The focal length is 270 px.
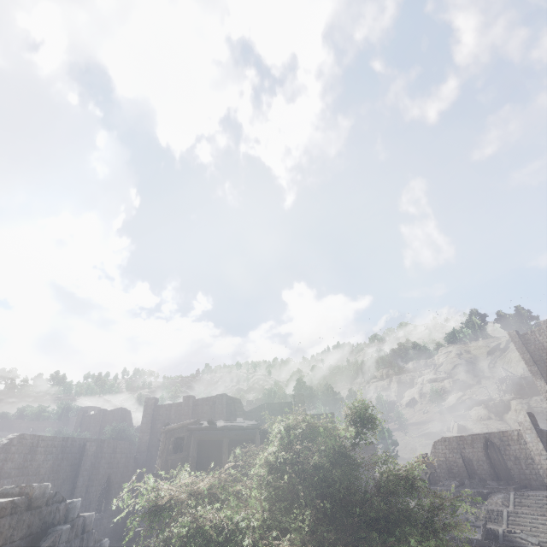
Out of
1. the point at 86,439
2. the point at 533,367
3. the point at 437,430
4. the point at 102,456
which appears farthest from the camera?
the point at 437,430

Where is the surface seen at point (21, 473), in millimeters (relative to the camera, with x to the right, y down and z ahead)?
(-16882, 13385, 18344)

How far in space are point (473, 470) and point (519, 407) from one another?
38719mm

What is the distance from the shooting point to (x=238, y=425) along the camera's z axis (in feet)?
65.6

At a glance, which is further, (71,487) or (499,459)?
(499,459)

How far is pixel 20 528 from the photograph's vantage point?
18.4 ft

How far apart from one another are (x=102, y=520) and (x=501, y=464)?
40.6 metres

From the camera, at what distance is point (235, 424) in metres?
20.3

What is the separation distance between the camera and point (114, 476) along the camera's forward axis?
89.5 ft

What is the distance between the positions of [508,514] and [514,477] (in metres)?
6.54

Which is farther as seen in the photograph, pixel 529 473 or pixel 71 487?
pixel 529 473

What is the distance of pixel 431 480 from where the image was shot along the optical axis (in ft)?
115

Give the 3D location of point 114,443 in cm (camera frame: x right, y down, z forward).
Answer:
(-1609, 1721, 2775)

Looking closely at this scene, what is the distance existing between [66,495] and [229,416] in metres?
16.3

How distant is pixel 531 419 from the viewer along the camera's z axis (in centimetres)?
2786

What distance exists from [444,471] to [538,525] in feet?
43.8

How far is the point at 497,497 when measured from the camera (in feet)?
86.4

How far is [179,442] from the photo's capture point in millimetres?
24500

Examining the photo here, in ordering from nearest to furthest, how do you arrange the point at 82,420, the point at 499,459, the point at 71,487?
the point at 71,487
the point at 499,459
the point at 82,420

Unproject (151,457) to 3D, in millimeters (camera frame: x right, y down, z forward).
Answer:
(-14222, 21508, 31938)

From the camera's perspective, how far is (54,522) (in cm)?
676

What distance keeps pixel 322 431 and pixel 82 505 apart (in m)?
29.5

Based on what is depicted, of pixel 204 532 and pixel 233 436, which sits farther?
pixel 233 436
